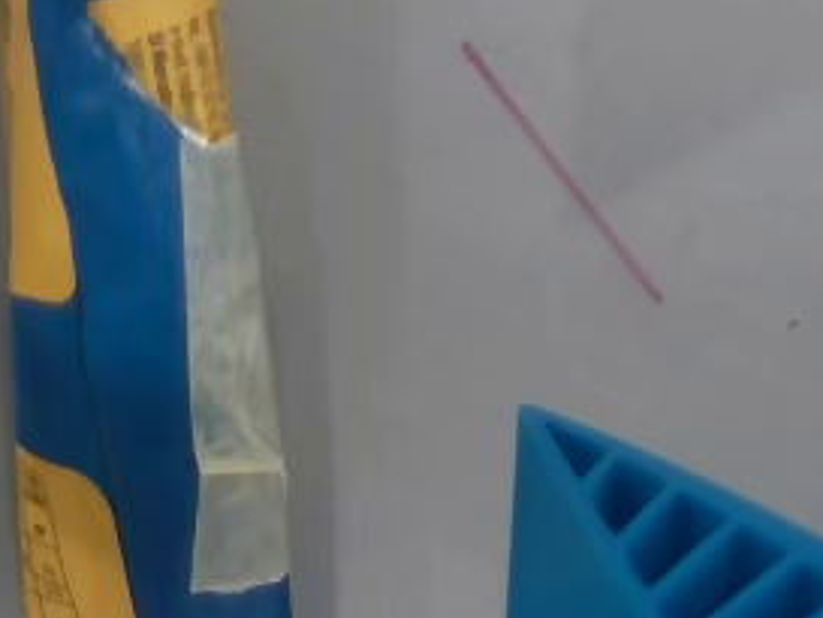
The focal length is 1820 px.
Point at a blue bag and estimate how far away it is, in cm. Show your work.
Position in the image: (152, 486)
Edges: (17, 370), (267, 348)
Size in the image = sqrt((267 - 17)^2 + (370 - 348)^2) = 251 px
Real size ≈ 3.2 cm
Depth = focal length * real size / size in the image = 1820 * 3.2 / 251 = 23.2 cm
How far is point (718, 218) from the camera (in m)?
0.243
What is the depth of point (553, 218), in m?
0.243
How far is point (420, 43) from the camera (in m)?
0.233
